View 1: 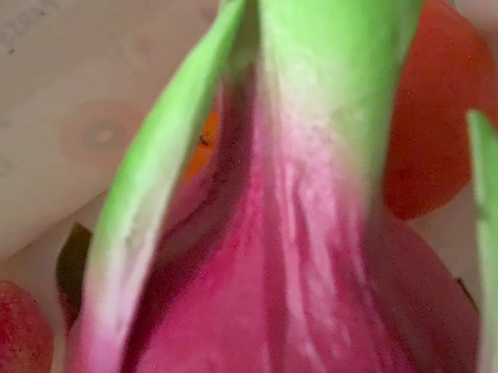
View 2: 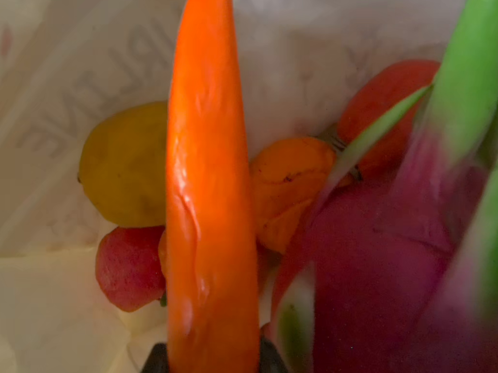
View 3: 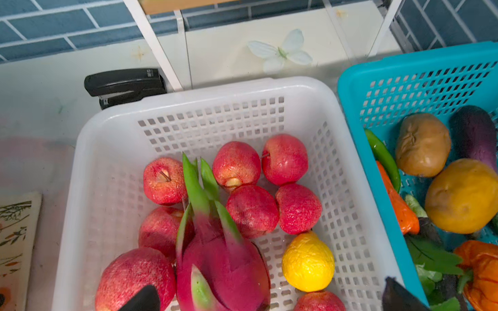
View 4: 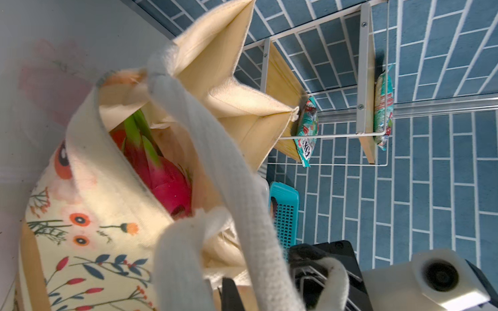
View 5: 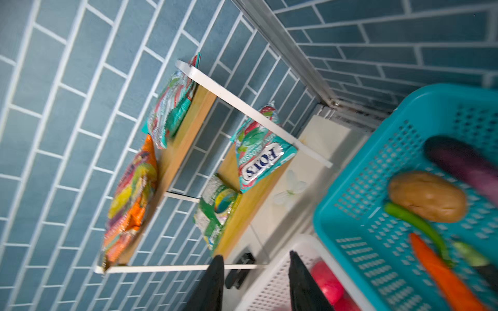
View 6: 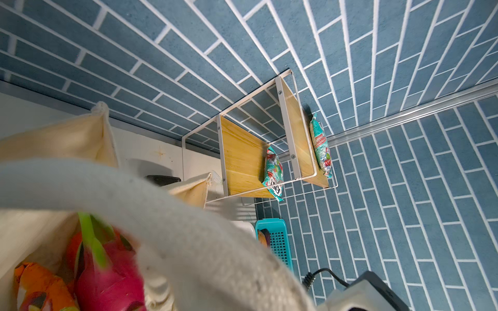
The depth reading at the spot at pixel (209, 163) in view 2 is 8.3 centimetres.
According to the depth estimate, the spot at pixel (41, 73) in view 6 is 28.3 centimetres from the camera.
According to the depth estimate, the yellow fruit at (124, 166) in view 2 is 14.9 centimetres from the camera.
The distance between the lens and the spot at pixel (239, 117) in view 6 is 50.1 centimetres.
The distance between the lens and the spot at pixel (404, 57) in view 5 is 24.7 centimetres.
